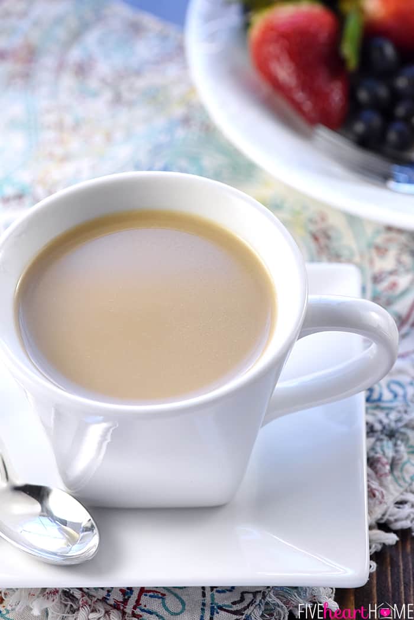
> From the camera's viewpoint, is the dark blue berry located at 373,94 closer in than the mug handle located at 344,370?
No.
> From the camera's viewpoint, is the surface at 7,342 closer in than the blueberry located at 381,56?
Yes.
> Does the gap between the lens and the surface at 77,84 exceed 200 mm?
Yes.
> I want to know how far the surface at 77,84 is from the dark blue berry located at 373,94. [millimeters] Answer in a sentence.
The distance separating the surface at 77,84 and the dark blue berry located at 373,94 is roughly 118 mm.
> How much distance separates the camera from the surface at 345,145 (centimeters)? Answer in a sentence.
From where the picture was taken, the surface at 345,145 is about 44.6 cm away.
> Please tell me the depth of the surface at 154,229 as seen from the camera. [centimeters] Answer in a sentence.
Looking through the camera, the surface at 154,229 is about 32.8 cm away.
